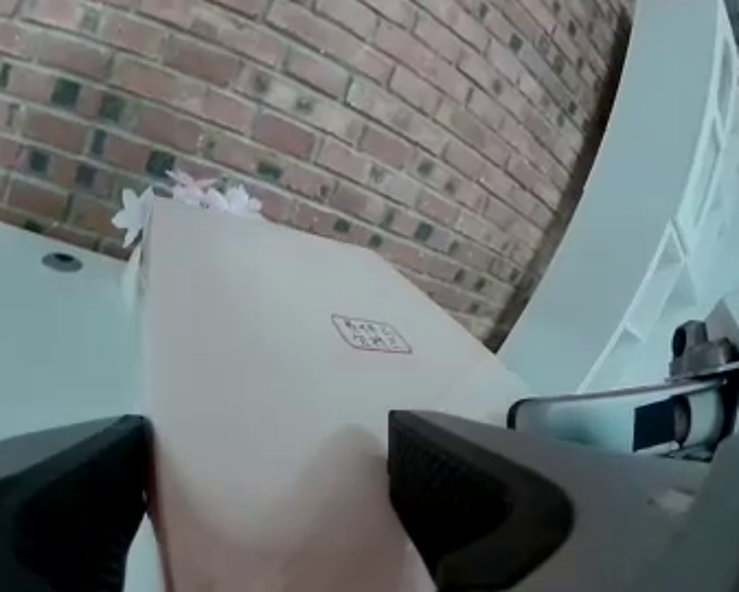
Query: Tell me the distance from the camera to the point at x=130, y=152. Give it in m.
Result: From where the picture was taken, the point at x=130, y=152 is about 0.377m away.
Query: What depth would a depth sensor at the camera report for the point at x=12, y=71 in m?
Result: From the viewpoint of this photo, the point at x=12, y=71 is 0.223m away.
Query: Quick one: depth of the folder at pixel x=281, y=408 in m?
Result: The camera sees the folder at pixel x=281, y=408 at a depth of 0.103m.
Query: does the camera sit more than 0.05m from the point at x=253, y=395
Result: Yes.
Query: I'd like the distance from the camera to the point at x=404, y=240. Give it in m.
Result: The camera's distance to the point at x=404, y=240 comes out to 0.704m.
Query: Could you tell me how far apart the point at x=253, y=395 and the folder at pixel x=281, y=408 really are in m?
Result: The direct distance between the point at x=253, y=395 and the folder at pixel x=281, y=408 works out to 0.010m.
